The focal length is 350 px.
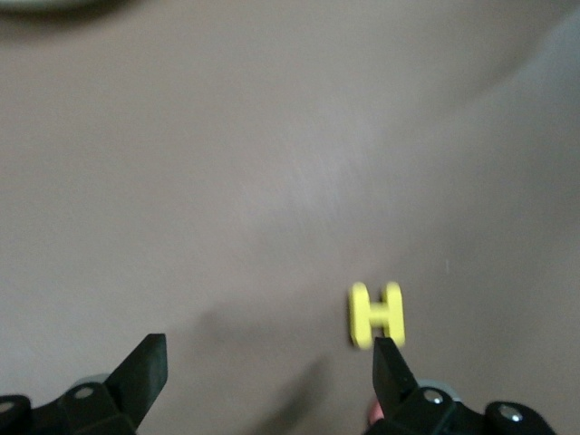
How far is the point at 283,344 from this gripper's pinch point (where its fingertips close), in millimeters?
27

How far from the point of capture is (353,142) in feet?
0.737

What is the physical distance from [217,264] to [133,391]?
0.271ft

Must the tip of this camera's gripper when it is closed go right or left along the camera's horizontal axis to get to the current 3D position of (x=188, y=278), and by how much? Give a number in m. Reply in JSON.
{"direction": "left", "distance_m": 0.046}

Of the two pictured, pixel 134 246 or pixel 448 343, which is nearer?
pixel 134 246

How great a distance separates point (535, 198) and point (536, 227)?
0.020 metres

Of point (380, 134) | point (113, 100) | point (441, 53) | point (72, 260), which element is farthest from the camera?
point (441, 53)

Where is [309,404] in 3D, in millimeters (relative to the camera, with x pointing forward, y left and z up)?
(187, -9, -98)

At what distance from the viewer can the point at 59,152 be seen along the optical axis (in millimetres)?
189

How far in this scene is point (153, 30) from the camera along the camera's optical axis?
0.214 metres

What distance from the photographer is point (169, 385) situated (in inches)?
6.93

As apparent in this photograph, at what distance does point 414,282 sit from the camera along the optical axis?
8.39 inches

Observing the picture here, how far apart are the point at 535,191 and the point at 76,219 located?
0.955 ft

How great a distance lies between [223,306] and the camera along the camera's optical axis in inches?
7.44

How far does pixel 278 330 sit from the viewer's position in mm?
192

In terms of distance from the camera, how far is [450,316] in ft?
0.698

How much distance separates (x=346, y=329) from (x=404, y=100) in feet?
0.513

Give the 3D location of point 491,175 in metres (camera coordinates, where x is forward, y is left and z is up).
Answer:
(0.240, -0.137, 0.032)

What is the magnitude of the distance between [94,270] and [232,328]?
0.077 meters

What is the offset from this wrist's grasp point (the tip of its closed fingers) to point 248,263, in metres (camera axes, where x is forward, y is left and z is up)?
(0.032, 0.014, 0.039)

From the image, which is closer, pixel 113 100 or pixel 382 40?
pixel 113 100

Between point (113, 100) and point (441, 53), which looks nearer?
point (113, 100)

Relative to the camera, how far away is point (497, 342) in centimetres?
21.5

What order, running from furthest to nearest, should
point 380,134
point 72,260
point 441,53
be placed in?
1. point 441,53
2. point 380,134
3. point 72,260

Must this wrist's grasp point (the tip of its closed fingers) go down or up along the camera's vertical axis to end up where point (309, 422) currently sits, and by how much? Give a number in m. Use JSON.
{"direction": "down", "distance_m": 0.045}

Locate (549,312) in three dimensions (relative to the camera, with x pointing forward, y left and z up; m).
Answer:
(0.227, -0.167, -0.059)

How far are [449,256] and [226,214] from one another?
141 mm
